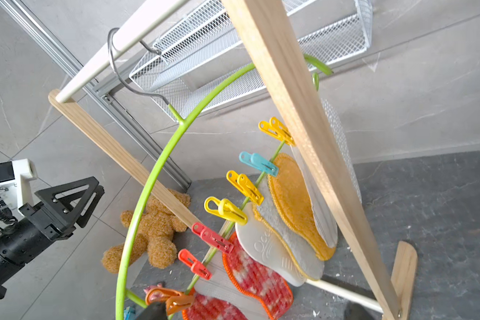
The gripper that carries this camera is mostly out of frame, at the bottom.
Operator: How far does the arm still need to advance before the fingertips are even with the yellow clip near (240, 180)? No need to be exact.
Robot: 189 millimeters.
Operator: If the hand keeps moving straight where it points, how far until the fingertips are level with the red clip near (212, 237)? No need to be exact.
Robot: 150 millimeters.
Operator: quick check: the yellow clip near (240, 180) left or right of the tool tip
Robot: Left.
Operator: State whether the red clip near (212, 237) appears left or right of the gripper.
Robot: Left.
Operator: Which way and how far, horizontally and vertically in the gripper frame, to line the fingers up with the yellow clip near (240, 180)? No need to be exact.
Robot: 23 millimeters left and 43 millimeters down.
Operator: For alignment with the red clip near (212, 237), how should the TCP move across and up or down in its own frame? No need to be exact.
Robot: 53 millimeters left and 90 millimeters down.
